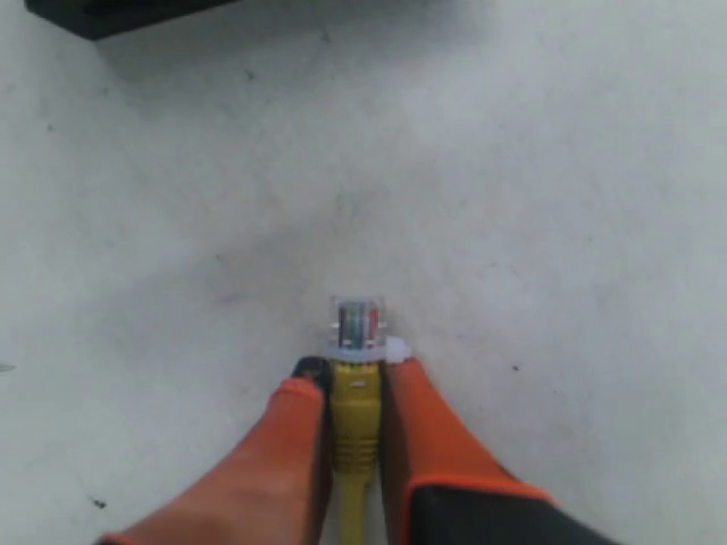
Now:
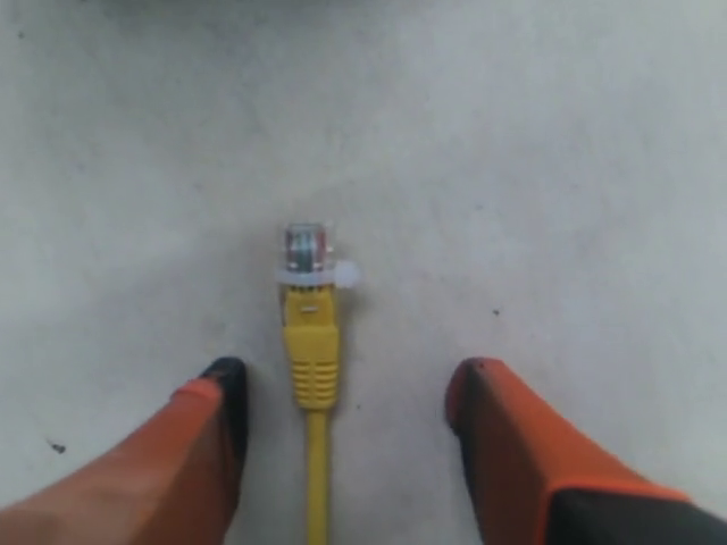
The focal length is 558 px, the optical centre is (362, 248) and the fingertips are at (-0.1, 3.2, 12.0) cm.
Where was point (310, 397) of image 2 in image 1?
[352, 471]
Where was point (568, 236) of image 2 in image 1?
[585, 290]
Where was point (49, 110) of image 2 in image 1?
[77, 192]
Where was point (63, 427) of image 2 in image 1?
[102, 483]
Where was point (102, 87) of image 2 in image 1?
[124, 169]
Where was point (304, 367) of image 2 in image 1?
[349, 441]
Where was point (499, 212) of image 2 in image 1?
[516, 269]
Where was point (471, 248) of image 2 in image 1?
[488, 305]
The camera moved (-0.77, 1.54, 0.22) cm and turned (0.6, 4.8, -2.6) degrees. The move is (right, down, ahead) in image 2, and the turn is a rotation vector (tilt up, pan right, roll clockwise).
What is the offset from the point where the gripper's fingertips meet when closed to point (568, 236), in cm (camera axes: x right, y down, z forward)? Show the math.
In image 1: (585, 290)
Lens distortion: small
Without the rotation = (585, 290) rotated by (-0.6, -4.8, 2.6) degrees = (530, 303)
Shift in y = 303 - 236 = 67 px
Pixels from centre = 303 - 248 = 55 px
Depth = (focal length · move down - pixels from centre · move ahead) / shift = (558 · 1.54 - 55 · 0.22) / 67 = (859.32 - 12.1) / 67 = 847.22 / 67 = 12.6 cm
Right of the camera = (x - centre x) · depth / focal length = (568 - 362) · 12.6 / 558 = 4.7 cm
Down from the camera = (y - centre y) · depth / focal length = (236 - 248) · 12.6 / 558 = -0.3 cm
From the fingertips = (right, down, depth) - fingertips = (4.7, -0.3, 12.6) - (-0.1, 3.2, 12.0) = (4.8, -3.5, 0.6) cm
Between the fingers? no
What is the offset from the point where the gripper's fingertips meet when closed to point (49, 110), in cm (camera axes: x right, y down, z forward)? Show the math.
In image 1: (77, 192)
Lens distortion: small
Without the rotation = (77, 192) rotated by (-0.6, -4.8, 2.6) degrees = (19, 181)
Shift in y = 181 - 110 = 71 px
Pixels from centre = 181 - 248 = -67 px
Depth = (focal length · move down - pixels from centre · move ahead) / shift = (558 · 1.54 - (-67) · 0.22) / 71 = (859.32 - (-14.74)) / 71 = 874.06 / 71 = 12.3 cm
Right of the camera = (x - centre x) · depth / focal length = (49 - 362) · 12.3 / 558 = -6.9 cm
Down from the camera = (y - centre y) · depth / focal length = (110 - 248) · 12.3 / 558 = -3.0 cm
From the fingertips = (right, down, depth) - fingertips = (-6.9, -3.0, 12.3) - (-0.1, 3.2, 12.0) = (-6.8, -6.2, 0.3) cm
Between the fingers? no
